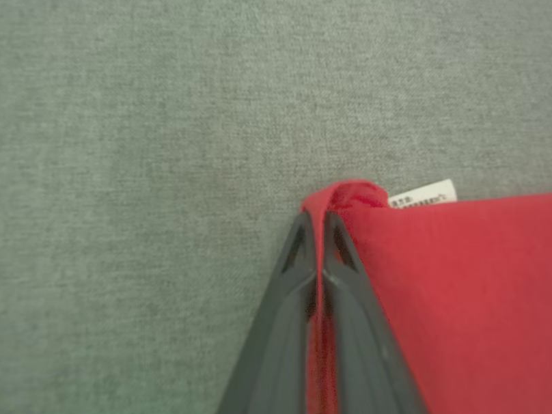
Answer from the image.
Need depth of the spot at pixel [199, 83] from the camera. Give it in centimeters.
11.0 cm.
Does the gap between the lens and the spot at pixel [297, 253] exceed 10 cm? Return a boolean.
False
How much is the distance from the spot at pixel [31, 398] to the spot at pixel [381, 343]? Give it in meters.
0.088 m.
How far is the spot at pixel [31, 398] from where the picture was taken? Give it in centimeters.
8.5 cm.
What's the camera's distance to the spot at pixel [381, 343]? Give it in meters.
0.061 m.
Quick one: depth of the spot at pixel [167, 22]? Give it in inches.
4.6 in.
